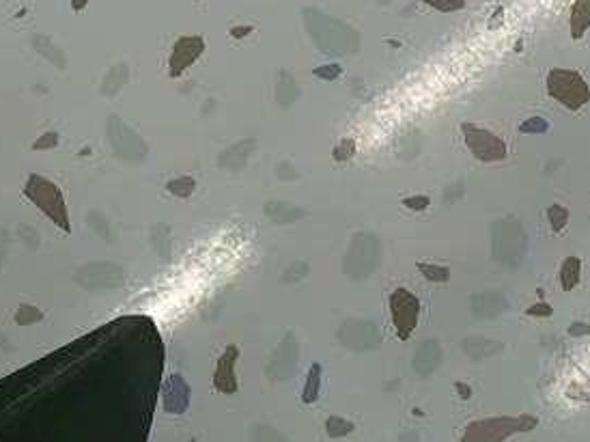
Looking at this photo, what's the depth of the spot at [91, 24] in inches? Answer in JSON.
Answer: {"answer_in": 14}
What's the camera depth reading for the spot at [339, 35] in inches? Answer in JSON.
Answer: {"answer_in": 13}
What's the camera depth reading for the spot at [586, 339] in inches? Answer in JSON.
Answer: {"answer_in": 13}
